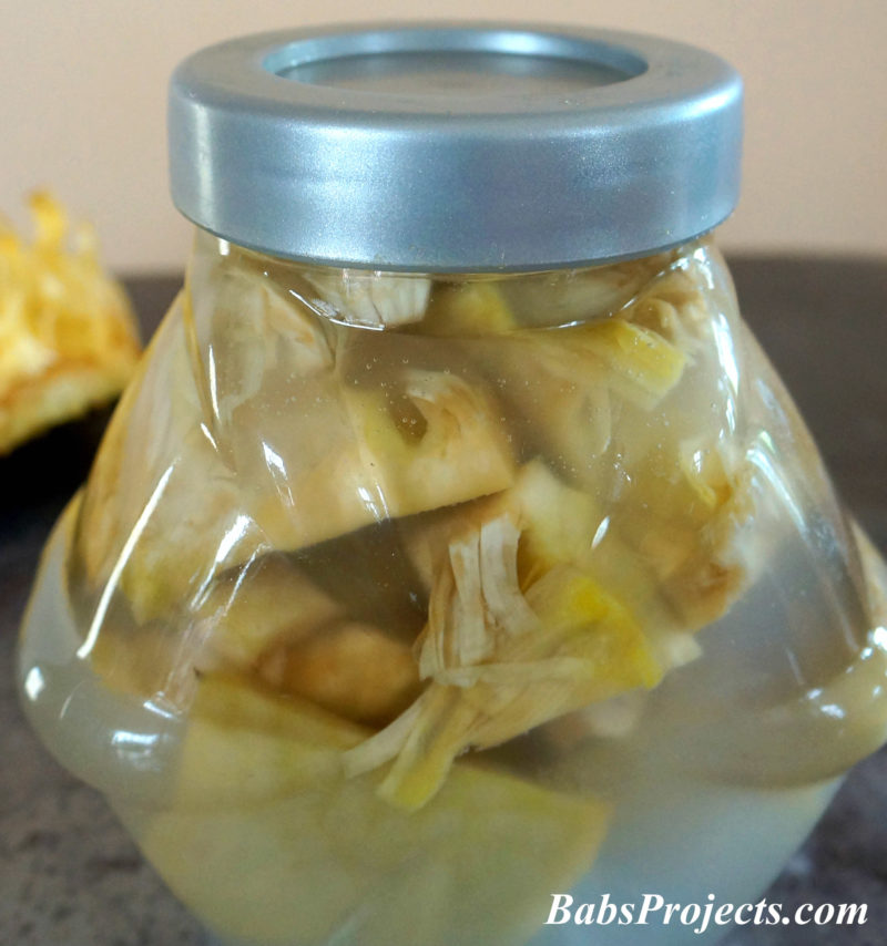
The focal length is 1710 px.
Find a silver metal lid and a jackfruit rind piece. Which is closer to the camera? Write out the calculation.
Silver metal lid: pixel (457, 143), depth: about 27.1 cm
Jackfruit rind piece: pixel (163, 492), depth: about 30.7 cm
Depths: 27.1 < 30.7
Answer: silver metal lid
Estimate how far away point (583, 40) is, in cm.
33.9
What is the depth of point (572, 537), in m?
0.29
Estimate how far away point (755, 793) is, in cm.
30.9
